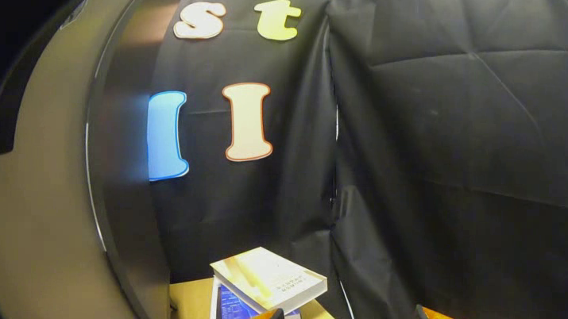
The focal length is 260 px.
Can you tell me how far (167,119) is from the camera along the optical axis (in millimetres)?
657

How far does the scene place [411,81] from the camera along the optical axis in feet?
1.871

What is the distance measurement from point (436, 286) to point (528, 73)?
65.8 centimetres

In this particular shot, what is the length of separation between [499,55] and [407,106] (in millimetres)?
288

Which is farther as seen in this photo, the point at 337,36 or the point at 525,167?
the point at 337,36

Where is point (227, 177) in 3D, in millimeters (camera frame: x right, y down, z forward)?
(-174, 56, 764)

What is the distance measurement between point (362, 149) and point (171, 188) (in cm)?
58.3

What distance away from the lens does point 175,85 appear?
0.702 meters

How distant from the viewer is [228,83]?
30.62 inches

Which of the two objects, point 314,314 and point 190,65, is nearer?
point 314,314

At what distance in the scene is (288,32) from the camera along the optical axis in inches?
34.74

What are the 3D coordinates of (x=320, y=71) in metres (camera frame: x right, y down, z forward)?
(0.115, -0.380, 0.890)

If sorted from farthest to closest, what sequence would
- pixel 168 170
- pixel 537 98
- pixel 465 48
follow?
1. pixel 168 170
2. pixel 465 48
3. pixel 537 98

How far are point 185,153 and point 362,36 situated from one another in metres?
0.686

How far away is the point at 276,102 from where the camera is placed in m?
0.856

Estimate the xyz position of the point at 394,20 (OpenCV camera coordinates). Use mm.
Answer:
(288, -514, 620)

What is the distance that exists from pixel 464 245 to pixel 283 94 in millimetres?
771

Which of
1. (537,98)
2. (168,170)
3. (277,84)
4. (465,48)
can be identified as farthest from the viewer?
(277,84)

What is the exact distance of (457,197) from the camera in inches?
18.28

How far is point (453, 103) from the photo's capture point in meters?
0.474

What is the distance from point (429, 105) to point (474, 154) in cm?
17.7

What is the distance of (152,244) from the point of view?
423mm
